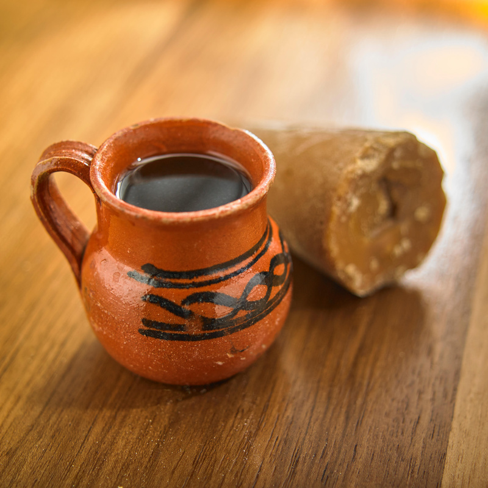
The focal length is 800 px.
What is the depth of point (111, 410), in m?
0.337
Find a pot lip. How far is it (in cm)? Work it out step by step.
Pixel: (183, 216)
Opposite edges: (90, 177), (273, 177)
Size in the image = 273 - 90 = 183 px
Real size ≈ 6.8 cm
Distance = focal length · real size / size in the image = 800 · 6.8 / 183 = 29.7 cm
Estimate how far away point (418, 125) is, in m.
0.508
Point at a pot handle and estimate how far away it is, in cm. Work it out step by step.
Pixel: (55, 200)
Opposite edges: (58, 142), (78, 285)
Size in the image = √((78 - 58)² + (285 - 142)²) = 144 px
Real size ≈ 5.9 cm
Distance = focal length · real size / size in the image = 800 · 5.9 / 144 = 32.8 cm
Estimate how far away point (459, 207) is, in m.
0.444
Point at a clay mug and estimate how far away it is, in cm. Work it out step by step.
Pixel: (172, 257)
Opposite edges: (80, 142), (249, 363)
Size in the image = √((249 - 80)² + (363 - 142)²) = 278 px
Real size ≈ 10.9 cm
Distance = focal length · real size / size in the image = 800 · 10.9 / 278 = 31.4 cm
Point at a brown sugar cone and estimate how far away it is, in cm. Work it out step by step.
Pixel: (356, 200)
Opposite edges: (246, 127), (431, 244)
Size in the image = √((431 - 246)² + (244 - 127)²) = 219 px
Real size ≈ 10.4 cm
Distance = focal length · real size / size in the image = 800 · 10.4 / 219 = 38.0 cm
